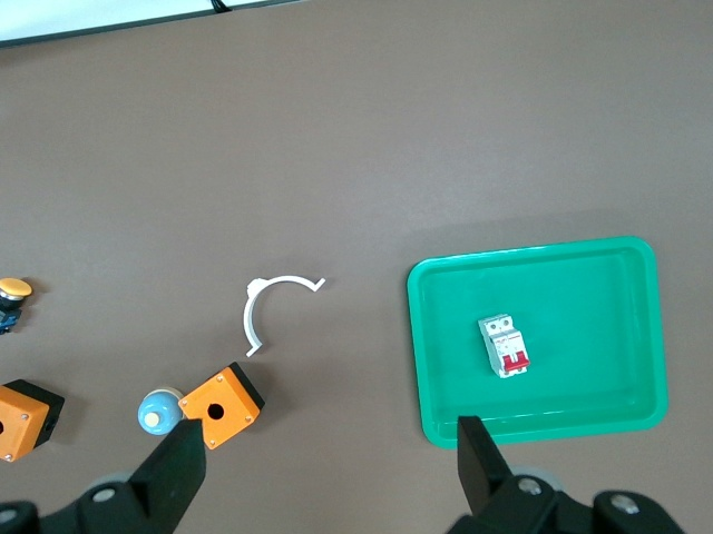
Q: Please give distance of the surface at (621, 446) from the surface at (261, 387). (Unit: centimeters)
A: 52.0
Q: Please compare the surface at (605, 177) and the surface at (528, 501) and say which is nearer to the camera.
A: surface at (528, 501)
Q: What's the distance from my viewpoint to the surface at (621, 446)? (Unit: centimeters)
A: 60.8
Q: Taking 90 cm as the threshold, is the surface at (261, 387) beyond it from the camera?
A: no
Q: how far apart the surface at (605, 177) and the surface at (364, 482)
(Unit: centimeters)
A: 55.0
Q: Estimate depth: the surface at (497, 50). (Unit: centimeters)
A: 58.8
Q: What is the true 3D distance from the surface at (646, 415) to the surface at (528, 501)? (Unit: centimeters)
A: 61.5
